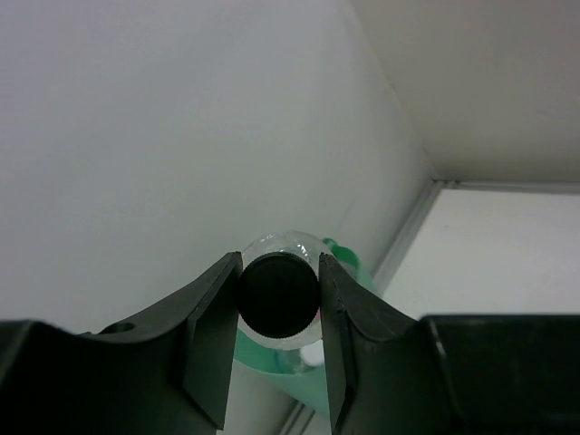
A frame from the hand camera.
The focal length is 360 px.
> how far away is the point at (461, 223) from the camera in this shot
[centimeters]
77.5 centimeters
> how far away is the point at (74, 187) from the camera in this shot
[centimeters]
45.1 centimeters
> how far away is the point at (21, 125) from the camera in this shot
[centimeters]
41.0 centimeters
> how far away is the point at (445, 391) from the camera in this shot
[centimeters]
3.3 centimeters
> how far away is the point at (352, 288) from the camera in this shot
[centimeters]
10.2 centimeters
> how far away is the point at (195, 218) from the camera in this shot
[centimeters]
56.0 centimeters
